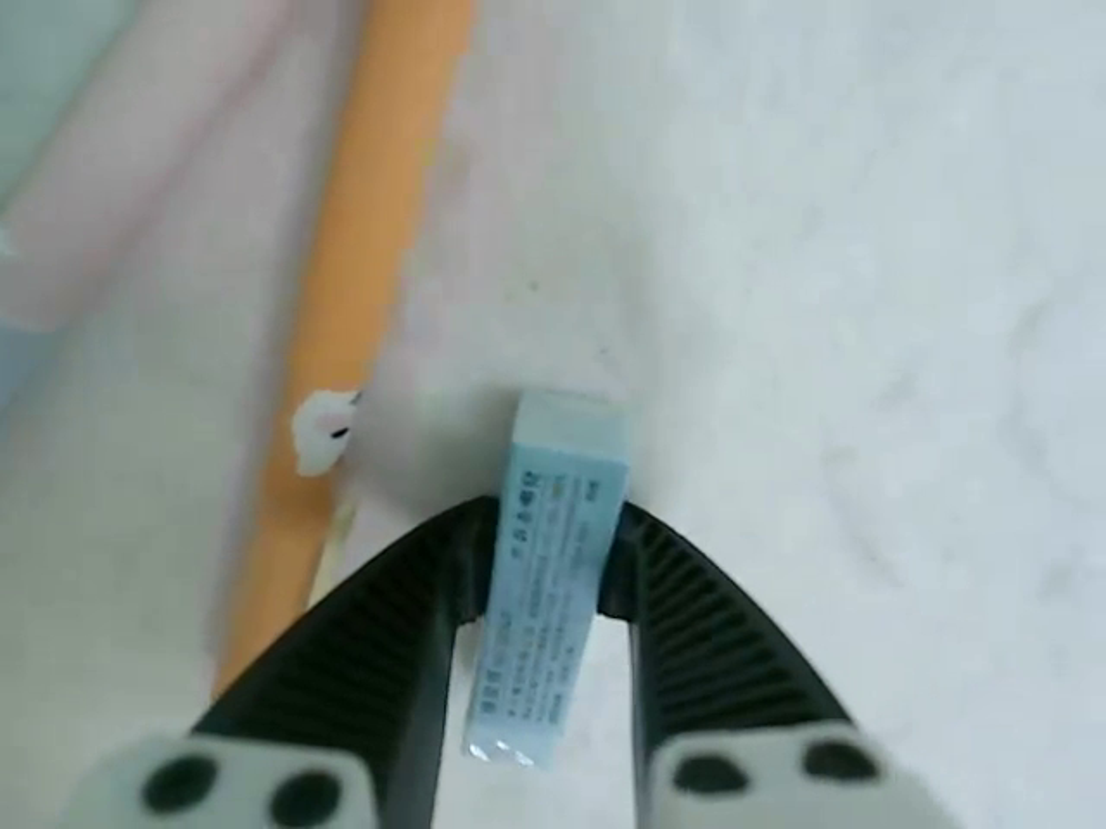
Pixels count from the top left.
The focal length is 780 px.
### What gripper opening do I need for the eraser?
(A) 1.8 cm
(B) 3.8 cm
A

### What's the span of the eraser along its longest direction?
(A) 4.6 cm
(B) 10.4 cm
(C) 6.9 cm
C

